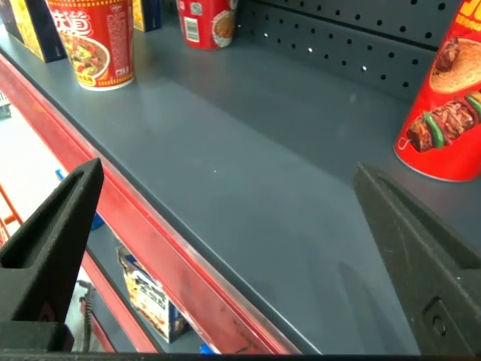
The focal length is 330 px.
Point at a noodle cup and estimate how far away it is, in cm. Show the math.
Position in the image: (93, 40)
Opposite edges: (63, 45), (132, 44)
Span in pixels = sqrt((132 - 63)^2 + (45 - 44)^2) = 69 px
True span ≈ 7.1 cm
Depth = focal length * true span / span in pixels = 330 * 7.1 / 69 = 34.0 cm
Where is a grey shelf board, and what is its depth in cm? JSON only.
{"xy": [218, 181], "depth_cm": 27.4}
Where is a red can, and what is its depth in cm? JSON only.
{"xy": [463, 100], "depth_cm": 23.3}
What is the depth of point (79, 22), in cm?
32.3
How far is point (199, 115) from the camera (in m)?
0.34
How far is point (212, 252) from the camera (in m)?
0.22
